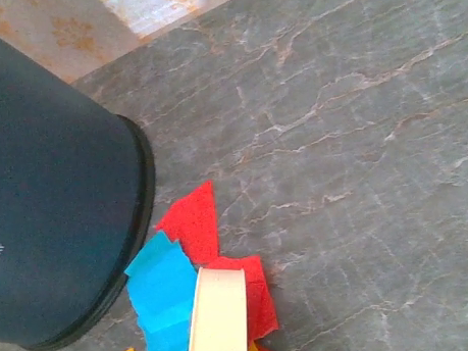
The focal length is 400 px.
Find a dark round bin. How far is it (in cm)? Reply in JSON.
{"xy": [19, 186], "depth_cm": 23.5}
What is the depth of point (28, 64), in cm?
27.2
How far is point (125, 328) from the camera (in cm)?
29.0
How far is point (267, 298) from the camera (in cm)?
22.3
